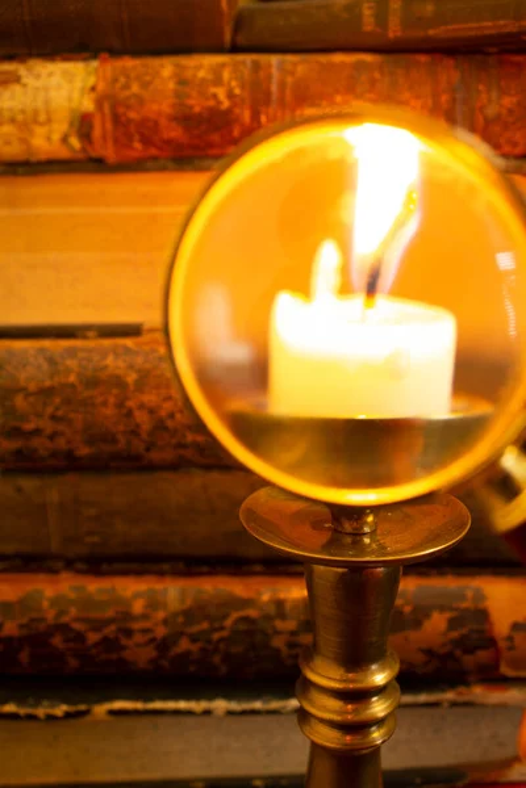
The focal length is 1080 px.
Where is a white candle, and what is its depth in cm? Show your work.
Position in the image: (363, 326)
Endpoints: (347, 415), (392, 129)
Span in the image = √((392 - 347)² + (415 - 129)²) = 290 px
Real span ≈ 4.8 cm
Depth = focal length · real span / span in the image = 1080 · 4.8 / 290 = 17.9 cm
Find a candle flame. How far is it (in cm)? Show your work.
Position in the image: (383, 204)
Endpoints: (371, 305), (388, 126)
Span in the image = √((388 - 371)² + (305 - 126)²) = 180 px
Real span ≈ 3.0 cm
Depth = focal length · real span / span in the image = 1080 · 3.0 / 180 = 18.0 cm
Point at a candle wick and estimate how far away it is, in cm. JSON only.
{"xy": [372, 283], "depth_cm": 18.0}
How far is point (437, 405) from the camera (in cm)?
17.9
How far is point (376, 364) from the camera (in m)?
0.17
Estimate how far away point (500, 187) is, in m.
0.16
